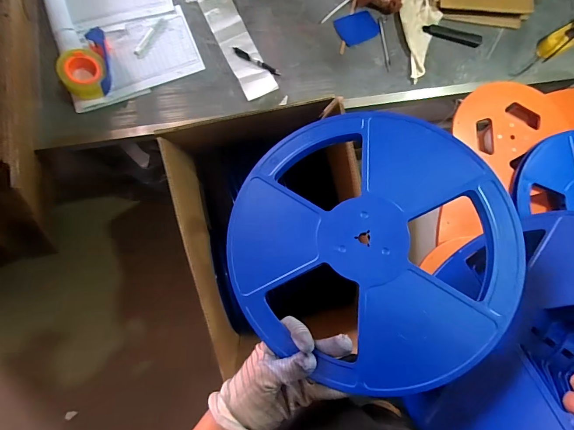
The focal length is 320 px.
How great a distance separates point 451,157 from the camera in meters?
0.375

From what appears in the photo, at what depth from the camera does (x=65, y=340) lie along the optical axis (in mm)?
1181

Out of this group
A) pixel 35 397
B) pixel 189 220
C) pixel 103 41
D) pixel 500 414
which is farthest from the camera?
pixel 35 397

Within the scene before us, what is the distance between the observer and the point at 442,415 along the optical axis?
0.376m

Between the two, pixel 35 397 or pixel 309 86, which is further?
pixel 35 397

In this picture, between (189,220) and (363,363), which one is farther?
(189,220)

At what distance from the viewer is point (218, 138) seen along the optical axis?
0.877m

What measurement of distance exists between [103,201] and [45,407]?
74.5cm

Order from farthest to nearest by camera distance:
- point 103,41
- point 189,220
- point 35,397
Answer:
point 35,397 → point 103,41 → point 189,220

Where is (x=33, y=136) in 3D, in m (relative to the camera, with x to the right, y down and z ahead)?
(-0.601, -0.187, 0.766)

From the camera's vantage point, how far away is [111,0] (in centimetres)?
86.8

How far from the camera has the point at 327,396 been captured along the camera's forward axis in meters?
0.348

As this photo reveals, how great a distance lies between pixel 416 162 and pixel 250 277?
23.9 centimetres

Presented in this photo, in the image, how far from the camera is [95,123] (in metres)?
0.927

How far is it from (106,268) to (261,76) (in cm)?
90.6

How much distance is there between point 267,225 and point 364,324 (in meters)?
0.160

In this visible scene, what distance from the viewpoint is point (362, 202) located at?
14.92 inches

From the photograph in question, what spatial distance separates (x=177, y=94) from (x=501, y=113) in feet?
2.567

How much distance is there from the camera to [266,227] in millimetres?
404

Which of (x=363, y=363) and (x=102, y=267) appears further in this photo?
(x=102, y=267)

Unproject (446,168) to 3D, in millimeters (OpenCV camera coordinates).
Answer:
(183, -53, 374)

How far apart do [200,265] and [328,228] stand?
0.387 m

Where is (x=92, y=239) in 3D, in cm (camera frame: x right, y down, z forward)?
(-69.6, 8.7, 115.9)
